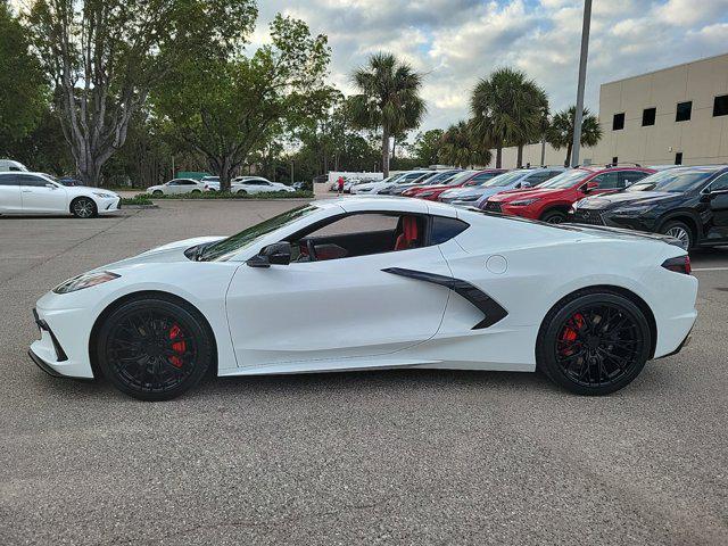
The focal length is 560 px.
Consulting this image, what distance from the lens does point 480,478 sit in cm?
278

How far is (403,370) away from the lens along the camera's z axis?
4207mm

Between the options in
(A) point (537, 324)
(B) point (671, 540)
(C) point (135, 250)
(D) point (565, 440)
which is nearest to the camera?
(B) point (671, 540)

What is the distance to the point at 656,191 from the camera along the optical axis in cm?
989

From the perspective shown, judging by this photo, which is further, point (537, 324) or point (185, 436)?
point (537, 324)

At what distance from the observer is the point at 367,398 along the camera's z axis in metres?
3.71

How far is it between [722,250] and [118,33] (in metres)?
21.7

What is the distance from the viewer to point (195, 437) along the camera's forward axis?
125 inches

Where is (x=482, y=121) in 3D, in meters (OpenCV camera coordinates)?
(7.29, -9.31, 34.50)

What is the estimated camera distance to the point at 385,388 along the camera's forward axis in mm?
3879

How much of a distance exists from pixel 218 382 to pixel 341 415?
40.3 inches

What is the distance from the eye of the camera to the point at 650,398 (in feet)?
12.5

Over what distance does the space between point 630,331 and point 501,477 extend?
5.25 ft

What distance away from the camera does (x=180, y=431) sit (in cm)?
324

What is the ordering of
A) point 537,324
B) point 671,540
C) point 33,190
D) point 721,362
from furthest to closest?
point 33,190, point 721,362, point 537,324, point 671,540

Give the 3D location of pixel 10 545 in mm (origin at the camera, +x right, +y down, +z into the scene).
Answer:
(-1414, 1090, 2252)

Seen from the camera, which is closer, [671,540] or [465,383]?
[671,540]

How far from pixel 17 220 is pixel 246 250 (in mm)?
15543

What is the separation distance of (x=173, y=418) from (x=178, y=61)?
75.0ft

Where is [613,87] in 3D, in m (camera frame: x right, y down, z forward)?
(18.69, -13.92, 42.12)

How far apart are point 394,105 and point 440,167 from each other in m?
12.0

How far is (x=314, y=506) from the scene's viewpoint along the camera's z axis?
2.54 m

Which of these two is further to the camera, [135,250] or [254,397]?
[135,250]
